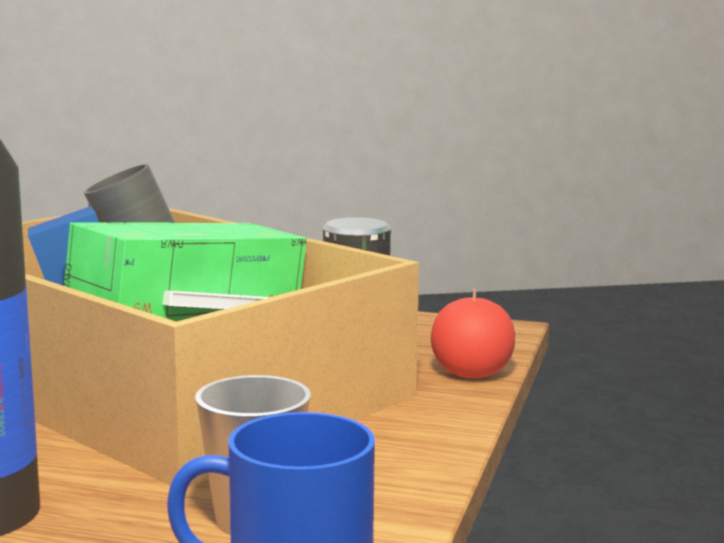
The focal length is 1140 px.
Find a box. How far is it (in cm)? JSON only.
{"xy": [181, 262], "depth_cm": 91.8}
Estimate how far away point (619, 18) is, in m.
3.614
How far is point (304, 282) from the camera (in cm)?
104.8
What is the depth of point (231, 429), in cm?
70.8
